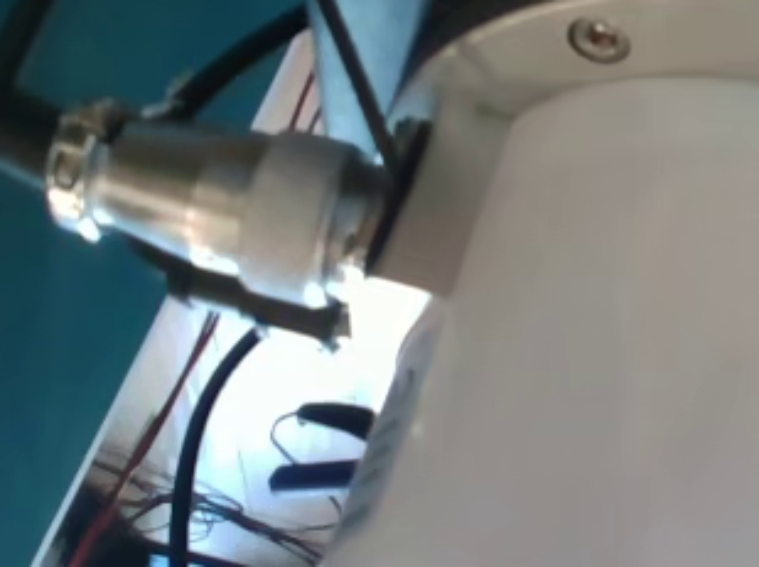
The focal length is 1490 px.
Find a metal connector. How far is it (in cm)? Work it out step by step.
Location: (264, 209)
Endpoints: (194, 262), (230, 132)
Apparent size = √((230 − 194)² + (262 − 132)²) = 135 px
True size ≈ 2.0 cm
Depth = focal length × true size ÷ apparent size = 1490 × 2.0 ÷ 135 = 22.1 cm
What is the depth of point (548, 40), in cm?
20.8
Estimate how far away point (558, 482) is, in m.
0.17
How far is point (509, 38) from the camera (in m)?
0.21
